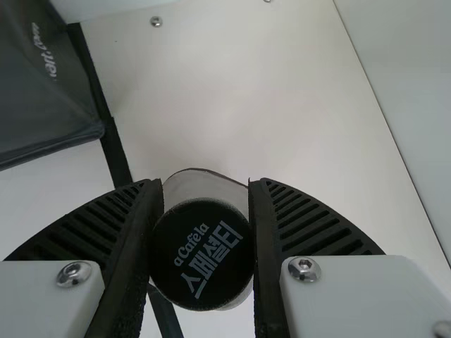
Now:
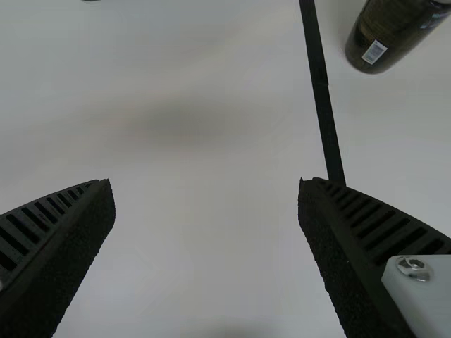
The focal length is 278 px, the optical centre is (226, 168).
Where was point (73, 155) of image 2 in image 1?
out of view
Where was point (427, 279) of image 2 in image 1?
on the gripper
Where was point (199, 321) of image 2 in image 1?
out of view
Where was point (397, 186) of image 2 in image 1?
out of view
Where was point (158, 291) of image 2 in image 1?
out of view
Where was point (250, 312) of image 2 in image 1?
out of view
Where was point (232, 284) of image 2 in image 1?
out of view
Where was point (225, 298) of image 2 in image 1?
out of view
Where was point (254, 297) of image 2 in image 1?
out of view
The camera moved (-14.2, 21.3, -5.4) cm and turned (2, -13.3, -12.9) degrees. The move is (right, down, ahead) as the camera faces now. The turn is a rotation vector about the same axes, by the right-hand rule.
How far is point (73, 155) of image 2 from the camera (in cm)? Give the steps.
Match in image 1: out of view, so can't triangulate
Depth by eye ~ 32.3 cm
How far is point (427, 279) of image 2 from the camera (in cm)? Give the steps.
Match in image 1: it moves with the camera, so can't triangulate
Depth by eye ~ 5.9 cm
